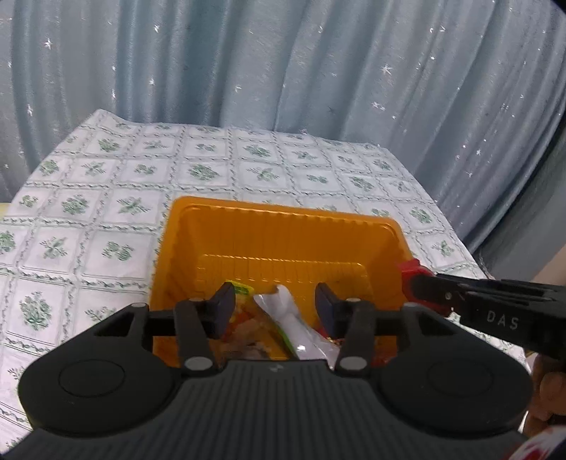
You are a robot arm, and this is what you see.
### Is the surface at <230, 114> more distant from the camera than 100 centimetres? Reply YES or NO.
NO

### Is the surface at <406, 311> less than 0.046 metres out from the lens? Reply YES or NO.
NO

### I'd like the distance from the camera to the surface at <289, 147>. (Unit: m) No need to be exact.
Maybe 0.54 metres.

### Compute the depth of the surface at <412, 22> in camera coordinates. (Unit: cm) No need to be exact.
The depth is 43 centimetres.

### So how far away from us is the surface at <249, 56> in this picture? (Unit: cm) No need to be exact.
The depth is 47 centimetres.

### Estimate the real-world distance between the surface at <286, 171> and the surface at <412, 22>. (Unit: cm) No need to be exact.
roughly 50 centimetres

